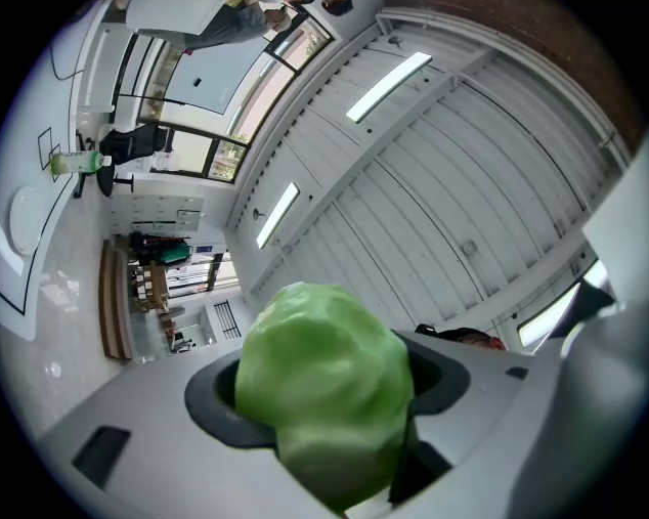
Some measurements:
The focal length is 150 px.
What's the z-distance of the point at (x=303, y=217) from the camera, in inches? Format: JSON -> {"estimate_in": 76.2}
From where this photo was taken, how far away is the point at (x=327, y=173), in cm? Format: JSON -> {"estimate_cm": 188.5}
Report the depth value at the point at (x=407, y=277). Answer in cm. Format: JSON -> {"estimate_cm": 143.9}
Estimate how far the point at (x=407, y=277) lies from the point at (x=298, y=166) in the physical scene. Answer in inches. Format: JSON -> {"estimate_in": 86.8}
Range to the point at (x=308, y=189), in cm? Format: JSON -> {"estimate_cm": 210.0}
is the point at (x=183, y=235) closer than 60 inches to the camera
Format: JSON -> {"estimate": false}
